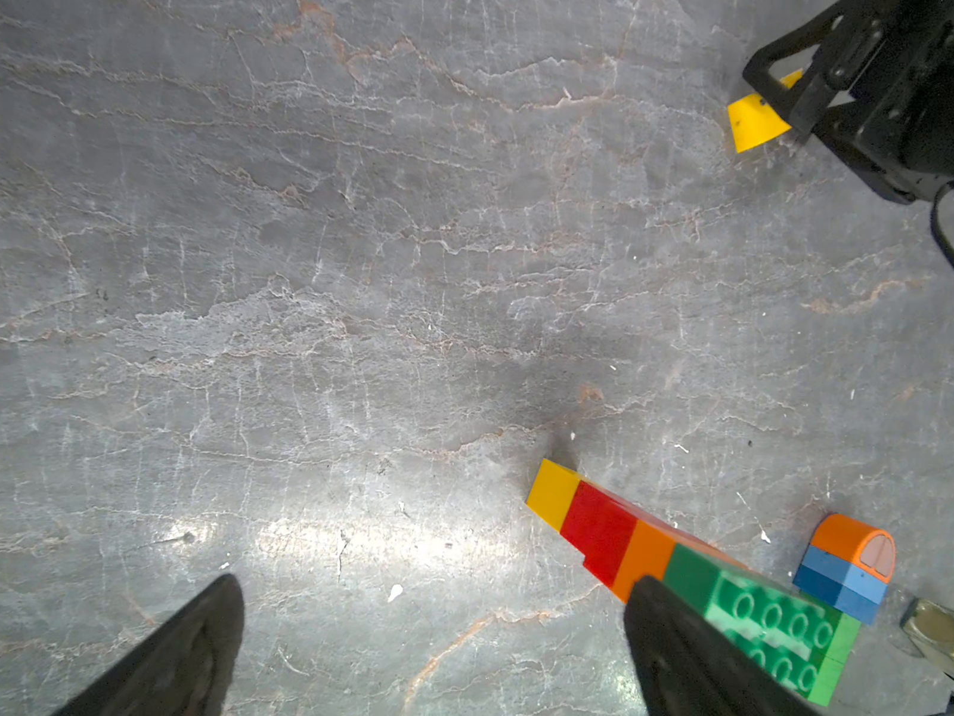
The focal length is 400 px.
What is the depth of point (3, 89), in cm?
16.5
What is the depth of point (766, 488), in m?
0.341
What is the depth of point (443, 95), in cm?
22.1
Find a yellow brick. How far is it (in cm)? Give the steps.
Position in the image: (555, 485)
Edge pixels: (542, 518), (563, 467)
Span in the image = sqrt((563 - 542)^2 + (518 - 467)^2) = 55 px
Actual span ≈ 3.2 cm
Distance from the camera = focal length * actual span / span in the image = 400 * 3.2 / 55 = 23.3 cm
